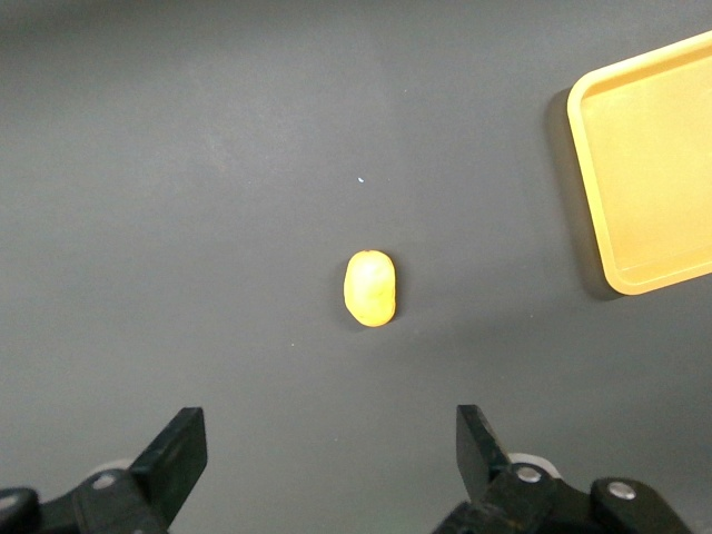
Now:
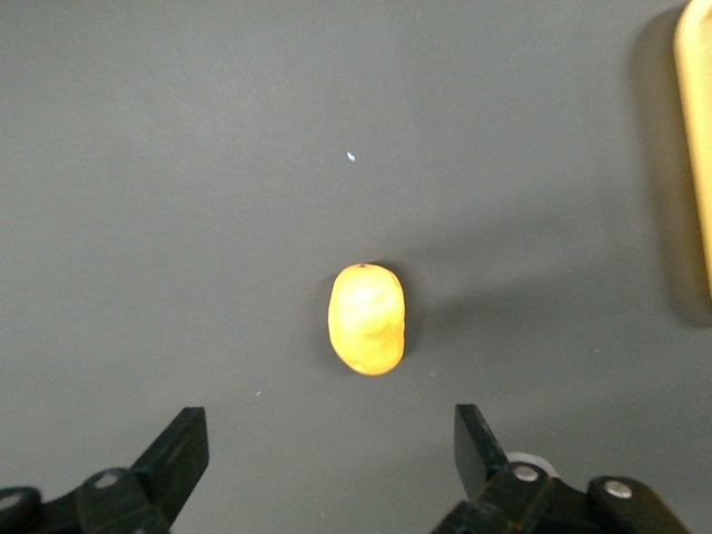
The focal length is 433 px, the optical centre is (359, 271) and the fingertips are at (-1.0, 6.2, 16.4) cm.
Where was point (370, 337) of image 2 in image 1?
[372, 297]
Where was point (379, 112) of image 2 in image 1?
[380, 152]
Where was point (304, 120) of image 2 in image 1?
[330, 156]
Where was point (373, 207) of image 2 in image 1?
[375, 213]
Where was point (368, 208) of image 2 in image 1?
[372, 214]
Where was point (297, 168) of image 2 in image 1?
[325, 187]
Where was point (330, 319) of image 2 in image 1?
[345, 287]
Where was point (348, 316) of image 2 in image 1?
[358, 283]
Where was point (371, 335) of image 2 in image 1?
[373, 296]
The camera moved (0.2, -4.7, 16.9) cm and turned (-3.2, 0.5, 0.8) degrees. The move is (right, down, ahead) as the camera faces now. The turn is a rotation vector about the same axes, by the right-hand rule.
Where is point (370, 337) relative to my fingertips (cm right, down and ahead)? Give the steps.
Same point in image 1: (372, 297)
Lens distortion: small
Corrected for the turn = (372, 297) rotated by (3.2, -0.5, -0.8) degrees = (368, 273)
Shift in y = 273 - 337 = -64 px
Pixels from centre = 273 - 271 = 2 px
Depth = (focal length × move down - pixels from centre × move ahead) / shift = (433 × (-4.7) - 2 × 16.9) / (-64) = (-2035.1 - 33.8) / (-64) = -2068.9 / (-64) = 32.3 cm
Right of the camera = (x - centre x) × depth / focal length = (370 - 359) × 32.3 / 433 = 0.8 cm
Down from the camera = (y - centre y) × depth / focal length = (337 - 271) × 32.3 / 433 = 4.9 cm
Offset = (right, down, depth) - fingertips = (0.8, 4.9, 32.3) - (-1.0, 6.2, 16.4) = (1.8, -1.3, 15.9) cm
Between the fingers? no
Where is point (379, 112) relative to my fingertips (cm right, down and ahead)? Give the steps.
Same point in image 1: (380, 152)
Lens distortion: small, but the shift is too small to rely on once the turn is undone
Depth ≈ 33.9 cm
Right of the camera = (x - centre x) × depth / focal length = (379 - 359) × 33.9 / 433 = 1.6 cm
Down from the camera = (y - centre y) × depth / focal length = (112 - 271) × 33.9 / 433 = -12.4 cm
Offset = (right, down, depth) - fingertips = (1.6, -12.4, 33.9) - (-1.0, 6.2, 16.4) = (2.6, -18.6, 17.5) cm
Between the fingers? no
